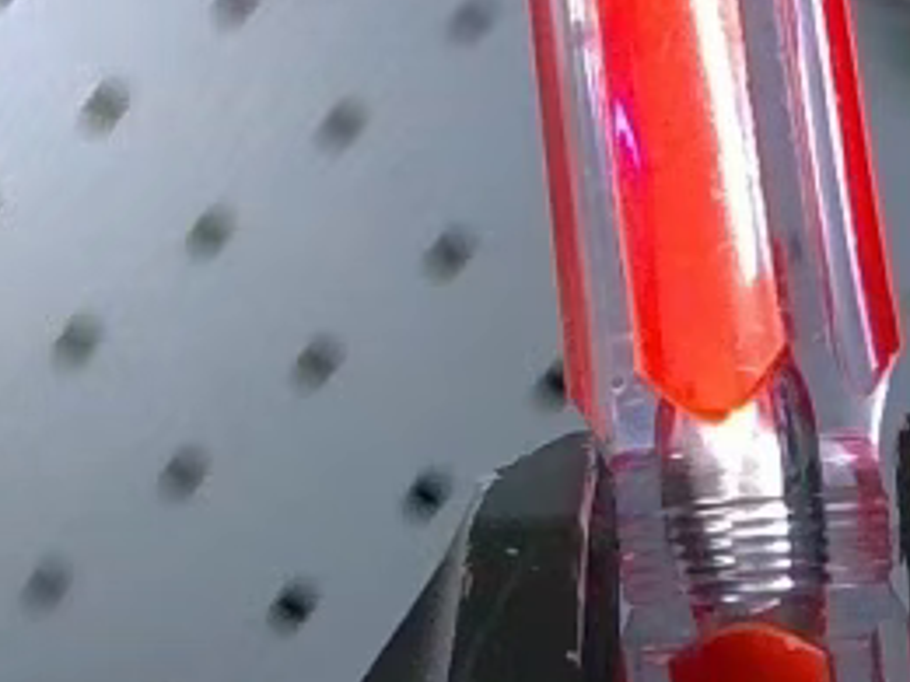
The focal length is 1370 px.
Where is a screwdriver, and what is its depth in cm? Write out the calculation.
Position in the image: (722, 271)
Endpoints: (569, 383), (896, 351)
Apparent span = √((896 − 569)² + (383 − 351)²) = 329 px
Real span ≈ 2.5 cm
Distance from the camera = focal length × real span / apparent span = 1370 × 2.5 / 329 = 10.4 cm
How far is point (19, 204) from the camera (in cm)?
19.2
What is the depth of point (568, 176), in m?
0.104
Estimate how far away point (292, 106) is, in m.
0.193
